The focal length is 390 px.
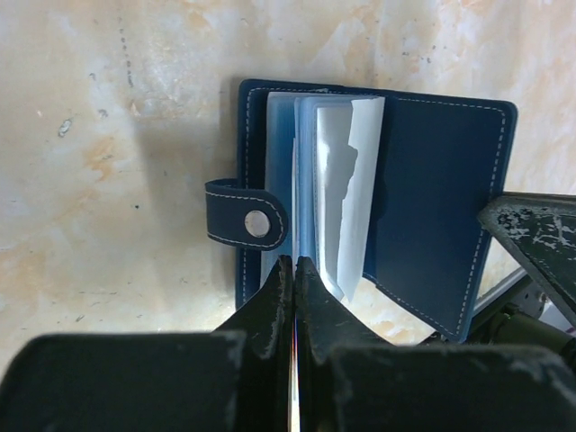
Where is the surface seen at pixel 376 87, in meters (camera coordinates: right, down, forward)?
(0.046, -0.067, 0.201)

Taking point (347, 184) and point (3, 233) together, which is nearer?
point (3, 233)

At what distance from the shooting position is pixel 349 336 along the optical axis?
77 mm

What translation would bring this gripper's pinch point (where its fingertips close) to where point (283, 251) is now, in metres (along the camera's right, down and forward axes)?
(-0.004, -0.005, 0.003)

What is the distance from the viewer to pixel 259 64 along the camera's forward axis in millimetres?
160

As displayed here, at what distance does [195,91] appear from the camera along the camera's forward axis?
0.489ft

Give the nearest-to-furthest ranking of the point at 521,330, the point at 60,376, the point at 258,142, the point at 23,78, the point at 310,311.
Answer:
the point at 60,376 → the point at 310,311 → the point at 23,78 → the point at 258,142 → the point at 521,330

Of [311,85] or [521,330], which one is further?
[521,330]

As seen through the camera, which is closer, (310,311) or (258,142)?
(310,311)

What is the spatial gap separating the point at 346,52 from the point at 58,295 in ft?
0.525

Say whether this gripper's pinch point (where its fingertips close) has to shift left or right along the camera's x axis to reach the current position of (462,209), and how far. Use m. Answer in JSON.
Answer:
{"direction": "right", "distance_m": 0.069}

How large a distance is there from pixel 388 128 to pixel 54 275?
0.150 m

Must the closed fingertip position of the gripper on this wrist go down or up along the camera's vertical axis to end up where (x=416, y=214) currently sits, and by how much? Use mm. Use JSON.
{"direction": "up", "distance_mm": 20}

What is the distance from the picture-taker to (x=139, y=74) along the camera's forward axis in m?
0.136

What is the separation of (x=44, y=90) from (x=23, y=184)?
0.031 m

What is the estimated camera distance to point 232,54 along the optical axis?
0.153 metres

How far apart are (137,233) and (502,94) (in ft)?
0.852

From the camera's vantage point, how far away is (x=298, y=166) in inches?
5.79

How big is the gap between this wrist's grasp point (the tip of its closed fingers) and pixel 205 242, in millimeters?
45

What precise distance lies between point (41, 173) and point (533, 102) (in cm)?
33.1

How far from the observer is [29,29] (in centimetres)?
11.6

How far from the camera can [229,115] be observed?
0.160 metres

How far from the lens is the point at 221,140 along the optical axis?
161mm

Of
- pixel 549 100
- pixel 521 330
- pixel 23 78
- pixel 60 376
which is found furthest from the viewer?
pixel 521 330

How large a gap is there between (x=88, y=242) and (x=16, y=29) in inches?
2.80

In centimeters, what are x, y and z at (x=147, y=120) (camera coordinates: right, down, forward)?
(-5.1, -3.5, 14.2)

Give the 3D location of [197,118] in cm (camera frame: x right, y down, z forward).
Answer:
(-3.5, -3.8, 15.3)
